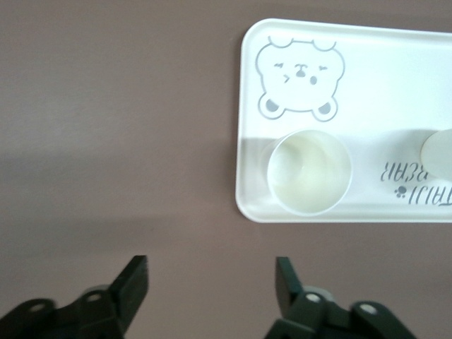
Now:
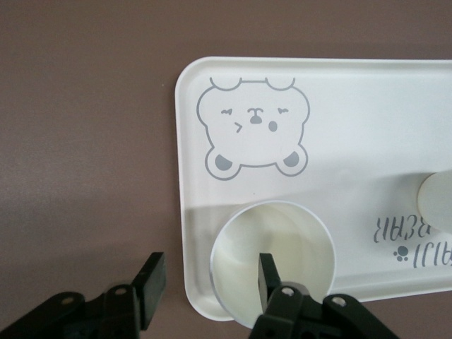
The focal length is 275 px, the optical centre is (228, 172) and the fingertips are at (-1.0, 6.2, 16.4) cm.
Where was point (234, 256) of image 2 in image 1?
[274, 178]
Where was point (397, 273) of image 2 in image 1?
[395, 206]
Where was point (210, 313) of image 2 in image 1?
[253, 215]
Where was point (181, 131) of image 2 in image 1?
[243, 77]
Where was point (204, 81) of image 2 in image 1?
[263, 39]
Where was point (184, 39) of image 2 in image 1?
[252, 2]
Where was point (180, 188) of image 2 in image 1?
[239, 122]
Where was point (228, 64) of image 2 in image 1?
[284, 26]
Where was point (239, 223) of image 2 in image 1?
[280, 153]
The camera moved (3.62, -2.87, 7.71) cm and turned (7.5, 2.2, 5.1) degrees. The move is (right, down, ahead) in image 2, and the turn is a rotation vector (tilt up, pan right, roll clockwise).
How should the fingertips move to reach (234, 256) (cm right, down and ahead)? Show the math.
Same point in image 1: (274, 178)
Lens distortion: small
Corrected for the turn = (274, 178) rotated by (-7.5, -2.2, -5.1) degrees = (266, 210)
Disparity in y = 210 - 256 = -46 px
Pixels from centre = 210 - 172 = 38 px
Depth = (focal length * move down - pixels from centre * move ahead) / disparity = (275 * (-2.87) - 38 * 7.71) / (-46) = (-789.25 - 292.98) / (-46) = -1082.23 / (-46) = 23.5 cm
Right of the camera = (x - centre x) * depth / focal length = (234 - 228) * 23.5 / 275 = 0.5 cm
Down from the camera = (y - centre y) * depth / focal length = (256 - 172) * 23.5 / 275 = 7.2 cm
From the fingertips = (right, down, depth) - fingertips = (0.5, 7.2, 23.5) - (-1.0, 6.2, 16.4) = (1.5, 1.0, 7.1) cm
Between the fingers? no
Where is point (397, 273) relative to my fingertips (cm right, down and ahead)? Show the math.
Same point in image 1: (395, 206)
Lens distortion: small
Corrected for the turn = (395, 206) rotated by (-7.5, -2.2, -5.1) degrees = (388, 227)
Disparity in y = 227 - 273 = -46 px
Pixels from centre = 227 - 172 = 55 px
Depth = (focal length * move down - pixels from centre * move ahead) / disparity = (275 * (-2.87) - 55 * 7.71) / (-46) = (-789.25 - 424.05) / (-46) = -1213.3 / (-46) = 26.4 cm
Right of the camera ~ 16.6 cm
Down from the camera ~ 9.8 cm
From the fingertips = (right, down, depth) - fingertips = (16.6, 9.8, 26.4) - (-1.0, 6.2, 16.4) = (17.6, 3.6, 10.0) cm
Between the fingers? no
